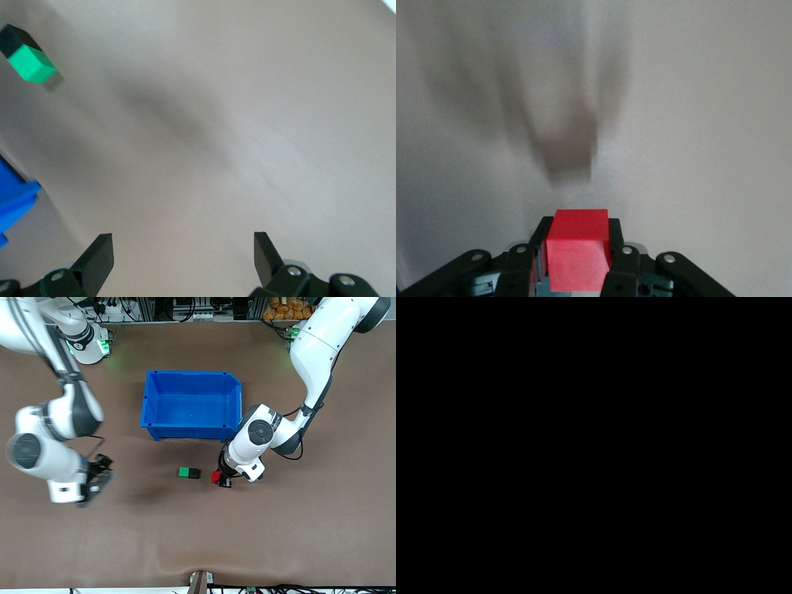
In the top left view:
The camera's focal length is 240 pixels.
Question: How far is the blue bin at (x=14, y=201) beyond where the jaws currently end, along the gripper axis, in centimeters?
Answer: Still 17.2 centimeters.

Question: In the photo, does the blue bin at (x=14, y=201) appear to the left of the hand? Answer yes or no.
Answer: Yes.

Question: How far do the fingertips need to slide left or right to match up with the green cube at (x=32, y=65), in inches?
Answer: 8.7 inches left, approximately.

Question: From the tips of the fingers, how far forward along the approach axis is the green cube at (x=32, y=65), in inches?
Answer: 7.4 inches ahead.

